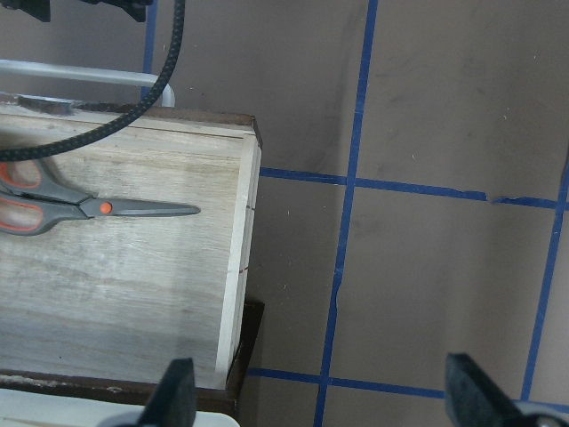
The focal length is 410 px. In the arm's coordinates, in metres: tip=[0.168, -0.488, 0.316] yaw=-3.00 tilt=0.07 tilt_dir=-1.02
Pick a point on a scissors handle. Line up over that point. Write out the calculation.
Scissors handle: pixel (24, 217)
Where the gripper would land: (307, 255)
Gap right in the image ≈ -0.256 m
Gap up in the image ≈ 0.055 m
Image right, in the arm's axes = (cos(yaw), sin(yaw)) = (cos(-3.00), sin(-3.00)) = (-0.990, -0.141)
Image up, in the arm's axes = (-sin(yaw), cos(yaw)) = (0.141, -0.990)
Move = gap right * image right + gap up * image up = -0.256 * (-0.990, -0.141) + 0.055 * (0.141, -0.990) = (0.261, -0.018) m
Target = tip + move = (0.168, -0.488) + (0.261, -0.018) = (0.429, -0.506) m
Distance to move = sqrt(0.261^2 + (-0.018)^2) = 0.262 m
Lined up already (within 0.02 m)? 0.262 >= 0.02, so no
